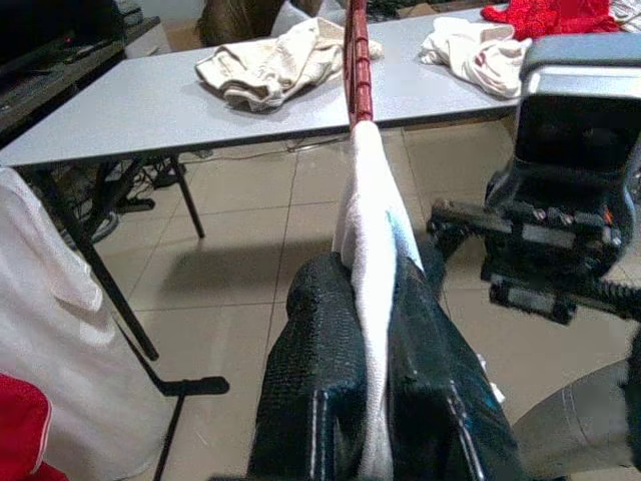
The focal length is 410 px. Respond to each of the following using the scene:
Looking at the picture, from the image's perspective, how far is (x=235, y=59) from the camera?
955 millimetres

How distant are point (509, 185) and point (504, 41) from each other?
789 millimetres

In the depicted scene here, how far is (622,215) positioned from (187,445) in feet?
3.603

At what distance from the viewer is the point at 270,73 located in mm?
811

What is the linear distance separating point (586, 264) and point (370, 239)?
0.120 metres

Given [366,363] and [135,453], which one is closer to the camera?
[366,363]

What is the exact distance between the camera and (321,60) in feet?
2.825

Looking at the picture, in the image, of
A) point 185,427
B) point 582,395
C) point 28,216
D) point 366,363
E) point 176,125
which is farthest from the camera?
point 185,427

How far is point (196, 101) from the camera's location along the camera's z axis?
89.6cm

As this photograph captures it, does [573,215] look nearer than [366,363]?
No

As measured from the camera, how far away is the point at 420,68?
86.8 centimetres

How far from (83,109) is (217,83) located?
330 mm

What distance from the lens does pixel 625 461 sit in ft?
1.365

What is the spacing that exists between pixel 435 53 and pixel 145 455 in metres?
1.159

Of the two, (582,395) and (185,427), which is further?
(185,427)

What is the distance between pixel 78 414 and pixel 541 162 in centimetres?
96.4

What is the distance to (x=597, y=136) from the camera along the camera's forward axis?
0.151 metres

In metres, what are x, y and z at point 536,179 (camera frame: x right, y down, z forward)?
(0.092, -0.027, 0.176)

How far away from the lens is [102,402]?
2.799 feet

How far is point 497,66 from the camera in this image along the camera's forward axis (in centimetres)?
75.2

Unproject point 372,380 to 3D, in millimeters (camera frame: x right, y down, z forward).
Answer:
(7, 21, 62)

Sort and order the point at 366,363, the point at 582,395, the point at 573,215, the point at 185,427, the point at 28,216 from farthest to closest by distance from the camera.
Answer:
the point at 185,427
the point at 28,216
the point at 582,395
the point at 573,215
the point at 366,363

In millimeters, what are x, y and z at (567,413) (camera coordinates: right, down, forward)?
(279, 197, 463)
